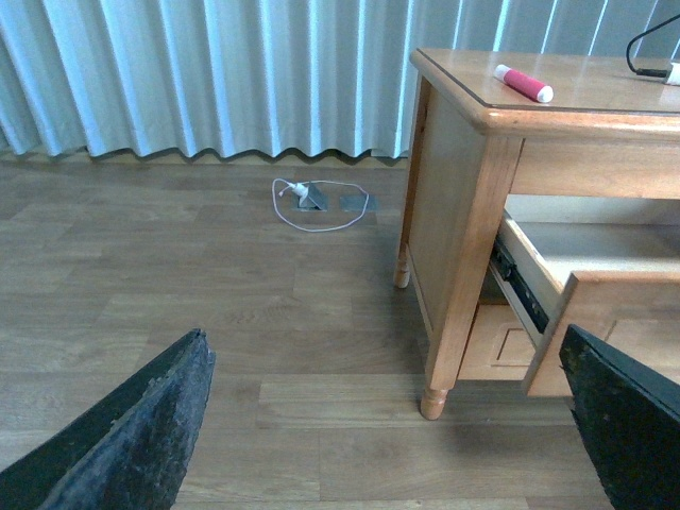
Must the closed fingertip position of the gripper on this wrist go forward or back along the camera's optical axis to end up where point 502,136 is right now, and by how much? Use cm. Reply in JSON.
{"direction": "forward", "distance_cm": 30.6}

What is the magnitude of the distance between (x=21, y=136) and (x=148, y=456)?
74.82 inches

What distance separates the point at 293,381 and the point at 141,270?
1.694ft

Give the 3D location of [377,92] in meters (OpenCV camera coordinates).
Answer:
(0.135, -0.599, 1.508)

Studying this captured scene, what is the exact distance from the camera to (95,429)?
6.6 cm

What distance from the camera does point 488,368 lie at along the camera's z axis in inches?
24.16

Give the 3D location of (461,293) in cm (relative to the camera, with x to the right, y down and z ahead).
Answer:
(15.2, 4.1, 52.7)

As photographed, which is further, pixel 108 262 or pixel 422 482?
pixel 108 262

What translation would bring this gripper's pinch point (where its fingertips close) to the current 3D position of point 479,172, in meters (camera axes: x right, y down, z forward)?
(0.133, -0.108, 0.330)

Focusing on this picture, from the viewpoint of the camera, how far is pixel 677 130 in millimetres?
403

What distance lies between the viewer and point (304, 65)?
4.654ft

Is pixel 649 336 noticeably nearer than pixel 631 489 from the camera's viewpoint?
No

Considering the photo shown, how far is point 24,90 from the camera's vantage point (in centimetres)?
140.3

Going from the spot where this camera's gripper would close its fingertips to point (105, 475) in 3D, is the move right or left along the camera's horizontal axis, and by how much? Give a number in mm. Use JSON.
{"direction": "left", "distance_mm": 45}

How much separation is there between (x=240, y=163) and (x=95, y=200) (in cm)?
51.9

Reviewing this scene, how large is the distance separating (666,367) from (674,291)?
0.092 meters

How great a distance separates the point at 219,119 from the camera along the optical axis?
4.889 feet

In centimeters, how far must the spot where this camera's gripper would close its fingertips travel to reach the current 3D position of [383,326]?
80.3

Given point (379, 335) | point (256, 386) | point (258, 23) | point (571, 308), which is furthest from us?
point (258, 23)

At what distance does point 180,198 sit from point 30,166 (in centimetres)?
65.9

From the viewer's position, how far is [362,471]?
24.65 inches

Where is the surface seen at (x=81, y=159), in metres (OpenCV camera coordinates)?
(-0.981, -0.383, 1.594)

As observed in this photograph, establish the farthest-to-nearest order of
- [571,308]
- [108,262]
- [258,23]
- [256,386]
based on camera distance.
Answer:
[258,23] → [108,262] → [256,386] → [571,308]

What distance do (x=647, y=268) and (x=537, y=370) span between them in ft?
0.900

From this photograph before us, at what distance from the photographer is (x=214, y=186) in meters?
1.432

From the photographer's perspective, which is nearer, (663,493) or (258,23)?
(663,493)

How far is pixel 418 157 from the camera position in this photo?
77.7cm
